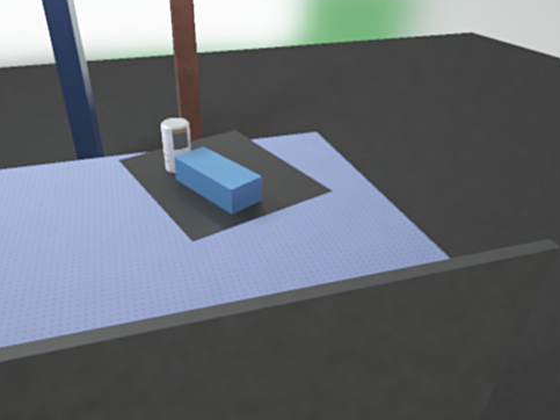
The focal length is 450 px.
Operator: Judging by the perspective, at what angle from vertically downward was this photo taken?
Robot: 58 deg
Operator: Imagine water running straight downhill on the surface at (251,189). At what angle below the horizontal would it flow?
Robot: 90 deg
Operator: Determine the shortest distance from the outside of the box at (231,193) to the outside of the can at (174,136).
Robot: 1.2 centimetres
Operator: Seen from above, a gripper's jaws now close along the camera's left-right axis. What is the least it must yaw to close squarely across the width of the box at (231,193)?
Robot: 47 deg
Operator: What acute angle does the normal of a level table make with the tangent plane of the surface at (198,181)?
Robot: 0 deg
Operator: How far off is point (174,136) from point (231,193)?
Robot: 23.1 centimetres
